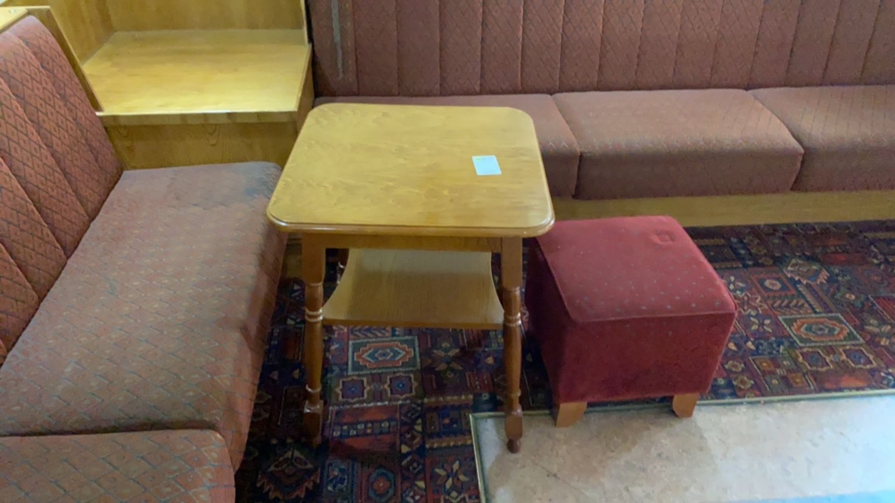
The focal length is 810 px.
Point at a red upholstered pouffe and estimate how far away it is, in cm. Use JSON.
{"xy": [626, 311], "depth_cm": 172.8}
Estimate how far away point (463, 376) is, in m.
2.017
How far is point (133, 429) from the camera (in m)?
1.426
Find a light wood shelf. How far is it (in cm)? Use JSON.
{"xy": [200, 76], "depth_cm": 227.3}
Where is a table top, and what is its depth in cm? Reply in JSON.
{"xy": [413, 173], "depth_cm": 172.5}
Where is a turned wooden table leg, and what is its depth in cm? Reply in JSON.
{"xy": [511, 336], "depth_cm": 173.3}
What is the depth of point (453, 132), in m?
1.889
